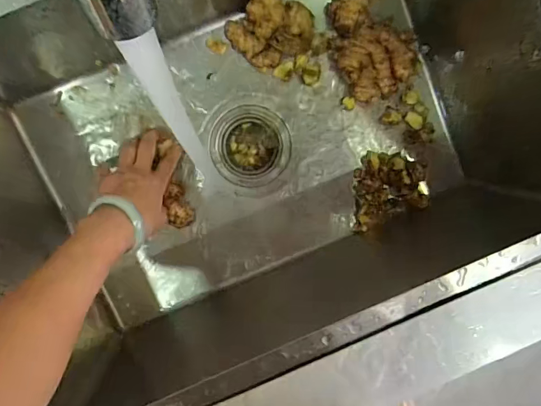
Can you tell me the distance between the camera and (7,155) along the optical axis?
1.876 ft

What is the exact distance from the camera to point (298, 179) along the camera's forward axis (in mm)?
586

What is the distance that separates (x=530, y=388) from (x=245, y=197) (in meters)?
1.502

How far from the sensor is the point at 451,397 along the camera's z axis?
1.593 meters

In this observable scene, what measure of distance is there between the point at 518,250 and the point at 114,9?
40.4cm

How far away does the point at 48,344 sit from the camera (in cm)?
33.1

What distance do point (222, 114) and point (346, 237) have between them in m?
0.241

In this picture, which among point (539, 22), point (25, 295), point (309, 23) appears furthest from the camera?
point (309, 23)

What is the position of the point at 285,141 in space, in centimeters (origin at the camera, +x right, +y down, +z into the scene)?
(2.1, -8.5, 57.9)

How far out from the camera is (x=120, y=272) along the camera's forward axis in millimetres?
574

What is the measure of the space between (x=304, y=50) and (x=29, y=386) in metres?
0.468

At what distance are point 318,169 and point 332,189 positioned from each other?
35 mm

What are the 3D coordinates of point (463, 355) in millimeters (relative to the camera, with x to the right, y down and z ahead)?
(188, 148, 404)

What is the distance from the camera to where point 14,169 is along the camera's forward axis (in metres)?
0.581

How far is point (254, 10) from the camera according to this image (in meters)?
0.502

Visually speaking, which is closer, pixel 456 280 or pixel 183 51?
pixel 456 280

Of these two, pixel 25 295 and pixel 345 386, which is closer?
pixel 25 295

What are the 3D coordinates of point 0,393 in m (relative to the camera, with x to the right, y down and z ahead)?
(-0.177, 0.125, 0.278)

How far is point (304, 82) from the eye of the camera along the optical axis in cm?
55.9

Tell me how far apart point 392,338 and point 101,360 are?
1.172 ft

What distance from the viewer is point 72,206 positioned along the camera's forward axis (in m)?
0.558

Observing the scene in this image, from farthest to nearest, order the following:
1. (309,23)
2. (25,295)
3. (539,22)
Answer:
(309,23)
(539,22)
(25,295)
